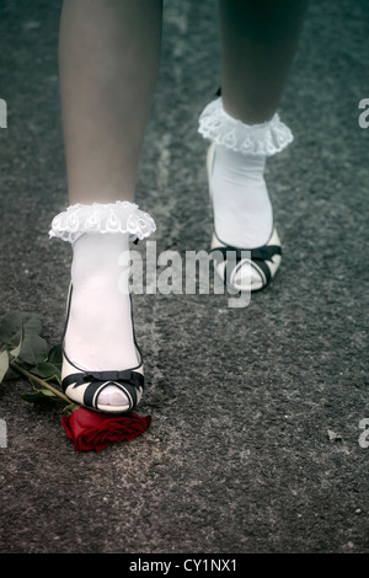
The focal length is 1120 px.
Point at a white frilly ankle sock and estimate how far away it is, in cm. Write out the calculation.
Position in the image: (102, 288)
Endpoints: (100, 204), (102, 403)
Size in the image = √((102 - 100)² + (403 - 204)²) = 199 px
Real size ≈ 19.4 cm
Distance from the camera = focal length × real size / size in the image = 1120 × 19.4 / 199 = 109.2 cm
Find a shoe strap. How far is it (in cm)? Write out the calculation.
Position in the image: (105, 378)
Endpoints: (63, 379), (143, 376)
Size in the image = √((143 - 63)² + (379 - 376)²) = 80 px
Real size ≈ 7.7 cm
Distance from the camera = focal length × real size / size in the image = 1120 × 7.7 / 80 = 107.8 cm
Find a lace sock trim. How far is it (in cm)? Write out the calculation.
Position in the image: (102, 220)
Endpoints: (52, 223), (153, 219)
Size in the image = √((153 - 52)² + (223 - 219)²) = 101 px
Real size ≈ 9.7 cm
Distance from the camera = focal length × real size / size in the image = 1120 × 9.7 / 101 = 107.6 cm
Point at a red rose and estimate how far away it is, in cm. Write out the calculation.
Position in the image: (102, 428)
Endpoints: (65, 431), (149, 424)
Size in the image = √((149 - 65)² + (431 - 424)²) = 84 px
Real size ≈ 8.0 cm
Distance from the camera = focal length × real size / size in the image = 1120 × 8.0 / 84 = 106.7 cm
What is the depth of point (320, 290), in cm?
128.7
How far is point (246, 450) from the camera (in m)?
1.08
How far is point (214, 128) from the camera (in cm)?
127.8
